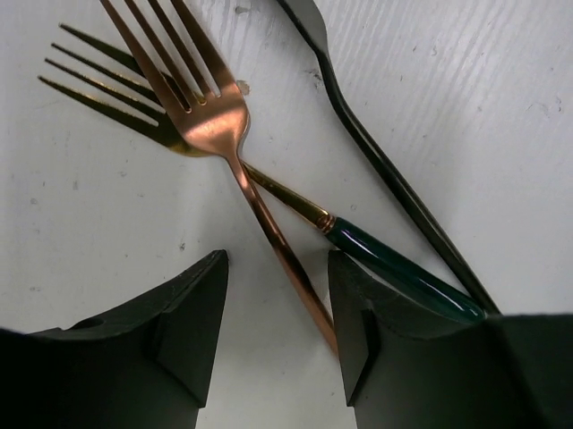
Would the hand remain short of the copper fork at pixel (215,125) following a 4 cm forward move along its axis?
no
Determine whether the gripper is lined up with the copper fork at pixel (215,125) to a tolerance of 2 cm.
no
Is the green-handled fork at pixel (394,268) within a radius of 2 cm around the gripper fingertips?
no
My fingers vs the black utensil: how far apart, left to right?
Relative to the jaws, the side-to-side position of the black utensil is 4.3 cm to the right.
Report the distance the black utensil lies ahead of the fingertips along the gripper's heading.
The forward distance from the fingertips along the gripper's pointing direction to the black utensil is 1.5 cm.
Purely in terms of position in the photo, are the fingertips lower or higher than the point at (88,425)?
In the photo, the fingertips appear higher than the point at (88,425).
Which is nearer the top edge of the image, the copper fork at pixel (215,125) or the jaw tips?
The copper fork at pixel (215,125) is nearer the top of the image than the jaw tips.
